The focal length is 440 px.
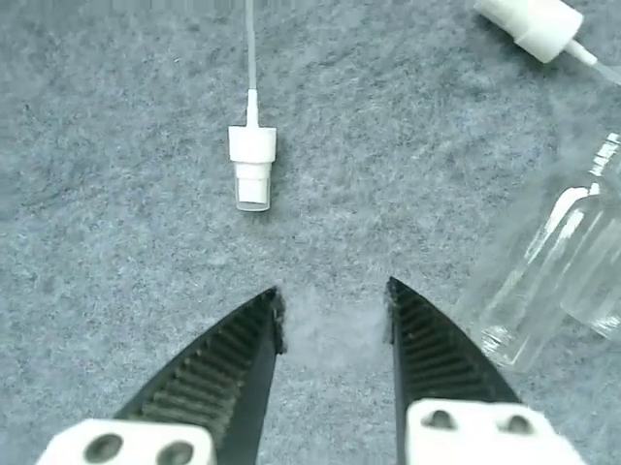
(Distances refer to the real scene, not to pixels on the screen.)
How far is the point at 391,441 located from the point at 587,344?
0.383 ft

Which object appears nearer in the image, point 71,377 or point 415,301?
point 415,301

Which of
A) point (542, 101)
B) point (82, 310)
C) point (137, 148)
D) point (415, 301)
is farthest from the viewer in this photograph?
point (82, 310)

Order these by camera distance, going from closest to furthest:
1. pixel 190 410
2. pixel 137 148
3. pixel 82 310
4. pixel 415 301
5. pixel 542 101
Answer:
pixel 190 410
pixel 415 301
pixel 542 101
pixel 137 148
pixel 82 310

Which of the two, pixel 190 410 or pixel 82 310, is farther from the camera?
pixel 82 310

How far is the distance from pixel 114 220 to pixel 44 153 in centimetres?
5.3

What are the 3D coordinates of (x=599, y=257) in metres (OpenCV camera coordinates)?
(0.142, 0.012, 0.216)

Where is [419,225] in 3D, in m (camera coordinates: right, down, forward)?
(0.056, -0.004, 0.224)

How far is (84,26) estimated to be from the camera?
22.6 centimetres

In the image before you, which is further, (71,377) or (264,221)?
(71,377)

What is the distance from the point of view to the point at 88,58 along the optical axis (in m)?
0.229

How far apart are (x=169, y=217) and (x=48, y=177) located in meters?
0.073

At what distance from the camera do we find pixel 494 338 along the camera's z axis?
0.231m

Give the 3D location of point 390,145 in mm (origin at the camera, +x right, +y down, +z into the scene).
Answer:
(40, -43, 218)

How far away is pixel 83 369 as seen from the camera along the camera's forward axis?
26.8 cm

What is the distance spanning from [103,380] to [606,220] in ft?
0.955

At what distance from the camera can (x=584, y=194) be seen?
0.693 ft

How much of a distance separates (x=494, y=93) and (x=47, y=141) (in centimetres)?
23.4

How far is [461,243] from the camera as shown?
0.223 m

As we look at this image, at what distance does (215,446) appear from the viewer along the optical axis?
0.246 feet

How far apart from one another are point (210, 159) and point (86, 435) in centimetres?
17.4

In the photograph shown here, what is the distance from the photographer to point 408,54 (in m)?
0.209

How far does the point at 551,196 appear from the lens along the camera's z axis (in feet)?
0.700
